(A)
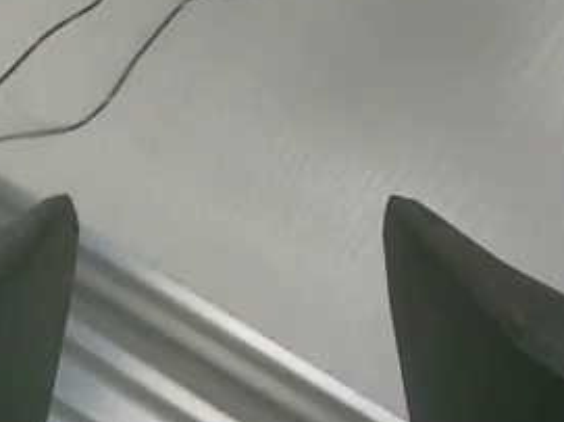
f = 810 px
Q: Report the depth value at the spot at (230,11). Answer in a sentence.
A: The spot at (230,11) appears at a camera distance of 288 millimetres.
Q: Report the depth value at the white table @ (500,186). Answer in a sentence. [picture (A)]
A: From where the picture was taken, the white table @ (500,186) is about 286 millimetres away.
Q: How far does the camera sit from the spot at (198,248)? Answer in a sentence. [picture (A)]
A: The spot at (198,248) lies at roughly 320 millimetres from the camera.
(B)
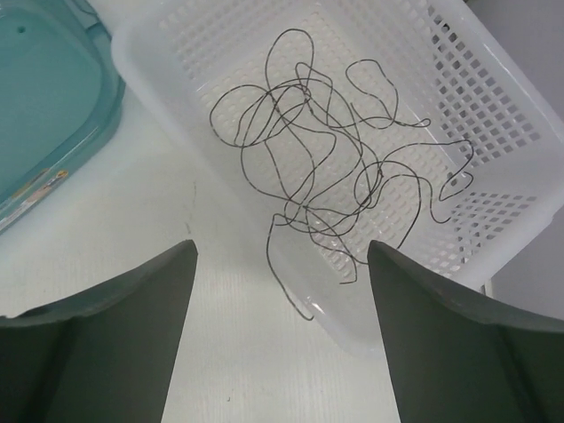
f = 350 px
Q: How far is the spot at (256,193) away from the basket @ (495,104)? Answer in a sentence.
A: As the crow flies, the spot at (256,193) to the basket @ (495,104) is 250 millimetres.
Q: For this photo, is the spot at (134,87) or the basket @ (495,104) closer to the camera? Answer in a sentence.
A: The nearer to the camera, of the spot at (134,87) and the basket @ (495,104), is the spot at (134,87).
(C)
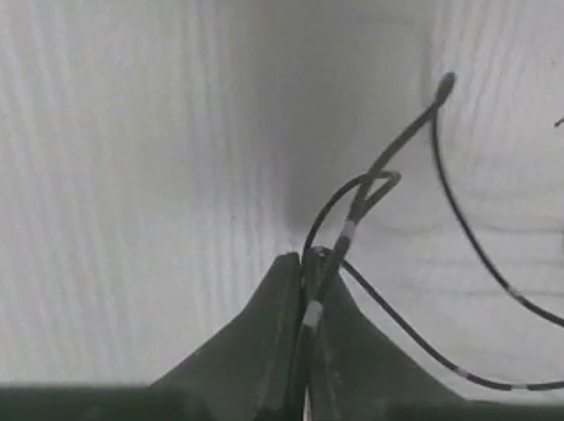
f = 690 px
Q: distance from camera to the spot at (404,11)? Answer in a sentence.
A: The camera is separated from the spot at (404,11) by 138 millimetres.
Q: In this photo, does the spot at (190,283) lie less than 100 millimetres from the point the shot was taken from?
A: no
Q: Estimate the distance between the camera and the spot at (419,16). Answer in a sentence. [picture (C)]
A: The spot at (419,16) has a depth from the camera of 139 millimetres.
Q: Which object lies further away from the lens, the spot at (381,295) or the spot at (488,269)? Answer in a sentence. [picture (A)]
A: Checking the spot at (381,295) against the spot at (488,269), the farther from the camera turns out to be the spot at (381,295).
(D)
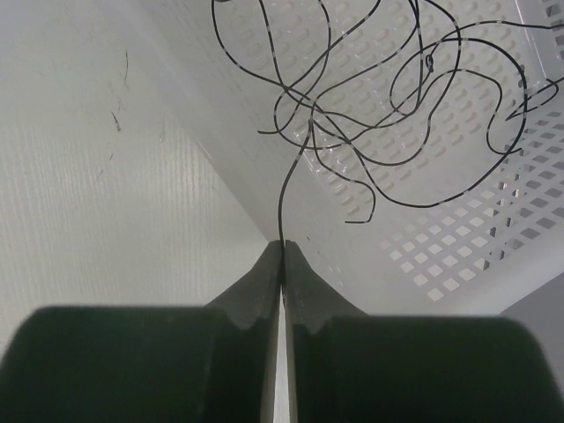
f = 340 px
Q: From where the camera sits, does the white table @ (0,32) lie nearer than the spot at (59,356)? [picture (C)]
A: yes
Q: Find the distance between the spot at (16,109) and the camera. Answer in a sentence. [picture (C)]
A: Along the camera's viewing axis, the spot at (16,109) is 153 millimetres out.
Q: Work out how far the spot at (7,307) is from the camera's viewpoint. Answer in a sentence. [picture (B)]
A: The distance between the lens and the spot at (7,307) is 363 millimetres.
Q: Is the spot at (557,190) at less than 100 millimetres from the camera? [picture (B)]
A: no
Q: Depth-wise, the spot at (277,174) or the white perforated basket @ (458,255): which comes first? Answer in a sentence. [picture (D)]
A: Comparing how far the spot at (277,174) and the white perforated basket @ (458,255) are from the camera, the nearer is the white perforated basket @ (458,255).
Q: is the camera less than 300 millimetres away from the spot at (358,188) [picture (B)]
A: no
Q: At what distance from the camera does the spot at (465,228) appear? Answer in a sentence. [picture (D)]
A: Looking through the camera, the spot at (465,228) is about 217 millimetres away.
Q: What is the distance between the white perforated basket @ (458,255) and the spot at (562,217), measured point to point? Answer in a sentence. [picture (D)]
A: The vector from the white perforated basket @ (458,255) to the spot at (562,217) has a length of 57 millimetres.
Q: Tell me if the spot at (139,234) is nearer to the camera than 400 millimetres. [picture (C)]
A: yes
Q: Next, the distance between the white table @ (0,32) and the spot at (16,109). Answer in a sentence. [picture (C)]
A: Measured in 3D, the distance from the white table @ (0,32) to the spot at (16,109) is 17 millimetres.
